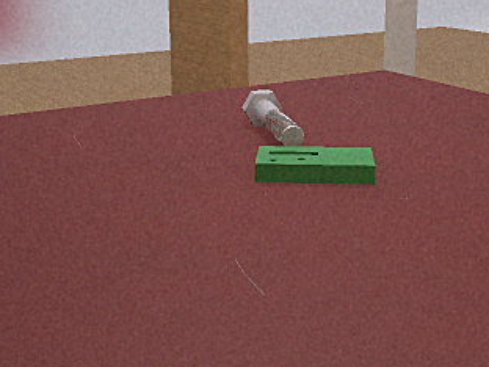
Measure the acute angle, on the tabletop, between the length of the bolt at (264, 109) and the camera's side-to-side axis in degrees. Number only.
78

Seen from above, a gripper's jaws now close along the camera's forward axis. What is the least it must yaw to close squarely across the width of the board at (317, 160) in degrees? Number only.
6

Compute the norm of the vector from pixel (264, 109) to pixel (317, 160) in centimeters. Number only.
13.2

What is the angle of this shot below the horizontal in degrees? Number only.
19

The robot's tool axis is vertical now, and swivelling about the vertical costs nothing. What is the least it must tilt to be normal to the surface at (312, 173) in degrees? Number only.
89

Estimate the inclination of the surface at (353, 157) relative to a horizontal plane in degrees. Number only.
1

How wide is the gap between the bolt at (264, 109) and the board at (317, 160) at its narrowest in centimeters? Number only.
1.7

